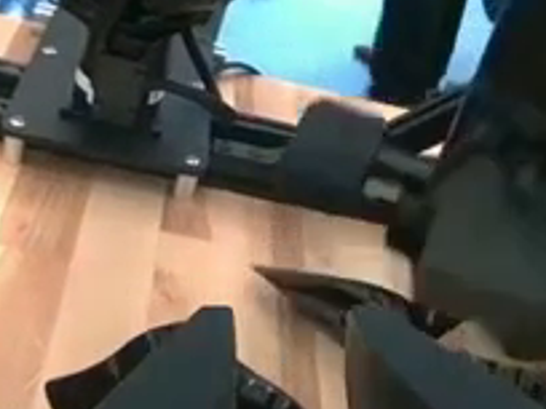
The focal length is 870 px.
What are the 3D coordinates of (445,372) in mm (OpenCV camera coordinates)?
(17, 16, 86)

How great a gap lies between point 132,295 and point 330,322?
107 millimetres

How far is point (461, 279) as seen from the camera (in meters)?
0.344

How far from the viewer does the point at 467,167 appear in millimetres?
352

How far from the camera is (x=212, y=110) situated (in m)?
0.553

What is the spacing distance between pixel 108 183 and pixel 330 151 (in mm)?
176

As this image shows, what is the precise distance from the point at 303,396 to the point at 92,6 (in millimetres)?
247

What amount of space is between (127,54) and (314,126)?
0.520ft

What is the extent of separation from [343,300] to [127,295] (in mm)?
116

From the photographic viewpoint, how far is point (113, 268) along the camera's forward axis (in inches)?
17.91

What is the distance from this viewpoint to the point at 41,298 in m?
0.420

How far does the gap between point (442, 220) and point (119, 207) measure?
222mm

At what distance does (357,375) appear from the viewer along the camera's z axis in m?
0.100

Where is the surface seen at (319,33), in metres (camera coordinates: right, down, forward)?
(0.159, -0.600, 3.058)

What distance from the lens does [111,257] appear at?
461mm

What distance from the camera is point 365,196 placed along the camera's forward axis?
0.395 meters

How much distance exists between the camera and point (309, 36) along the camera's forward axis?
9.881 ft

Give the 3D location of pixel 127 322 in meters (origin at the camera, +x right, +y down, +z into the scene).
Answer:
(-0.072, 0.058, 0.424)

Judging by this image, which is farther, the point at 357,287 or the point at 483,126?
the point at 357,287
